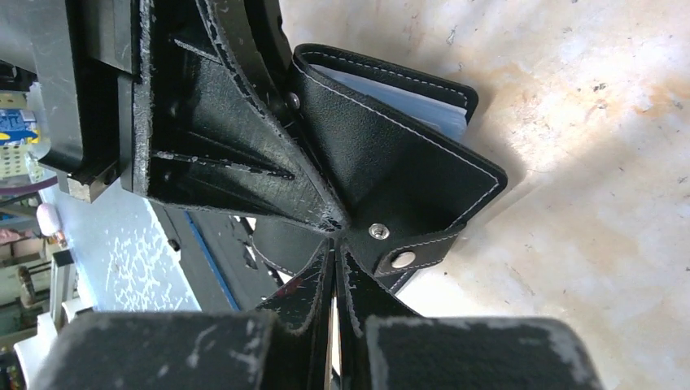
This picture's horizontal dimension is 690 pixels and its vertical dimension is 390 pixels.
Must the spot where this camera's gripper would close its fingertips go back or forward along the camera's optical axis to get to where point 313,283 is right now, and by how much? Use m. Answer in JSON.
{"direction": "back", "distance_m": 0.055}

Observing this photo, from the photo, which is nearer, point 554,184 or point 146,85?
point 146,85

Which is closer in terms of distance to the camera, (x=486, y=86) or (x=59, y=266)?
(x=486, y=86)

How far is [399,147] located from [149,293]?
0.392 metres

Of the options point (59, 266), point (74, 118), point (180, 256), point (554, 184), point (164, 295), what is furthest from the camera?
point (59, 266)

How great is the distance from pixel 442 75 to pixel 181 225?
262 mm

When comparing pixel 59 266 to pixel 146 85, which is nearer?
pixel 146 85

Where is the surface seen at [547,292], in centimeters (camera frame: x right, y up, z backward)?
(7.6, -3.6, -13.1)

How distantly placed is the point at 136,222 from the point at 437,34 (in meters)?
0.373

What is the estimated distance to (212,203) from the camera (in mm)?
137

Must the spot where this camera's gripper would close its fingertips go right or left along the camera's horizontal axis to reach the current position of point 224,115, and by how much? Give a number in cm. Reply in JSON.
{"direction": "left", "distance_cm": 3.6}

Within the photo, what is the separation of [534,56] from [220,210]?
12.7 centimetres

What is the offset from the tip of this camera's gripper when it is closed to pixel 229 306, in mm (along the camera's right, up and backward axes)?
(-89, -68, -134)

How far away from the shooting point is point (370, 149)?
12.5cm

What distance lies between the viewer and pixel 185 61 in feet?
0.343

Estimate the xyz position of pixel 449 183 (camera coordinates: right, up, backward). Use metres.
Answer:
(0.038, 0.005, -0.127)

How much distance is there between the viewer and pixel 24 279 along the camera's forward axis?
2.674 metres

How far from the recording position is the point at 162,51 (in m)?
0.095

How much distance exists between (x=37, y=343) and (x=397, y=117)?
0.967 meters

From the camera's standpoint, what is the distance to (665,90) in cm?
9.9

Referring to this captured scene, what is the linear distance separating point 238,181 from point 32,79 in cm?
29.2

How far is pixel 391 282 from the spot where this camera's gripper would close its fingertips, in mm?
37

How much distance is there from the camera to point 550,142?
0.121 meters

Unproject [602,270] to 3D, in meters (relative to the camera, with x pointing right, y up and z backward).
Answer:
(0.087, -0.025, -0.118)

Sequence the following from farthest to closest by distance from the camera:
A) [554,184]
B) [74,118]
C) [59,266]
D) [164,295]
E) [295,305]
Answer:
[59,266] → [164,295] → [554,184] → [74,118] → [295,305]

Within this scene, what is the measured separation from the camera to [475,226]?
0.144m

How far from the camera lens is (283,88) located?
12.2 cm
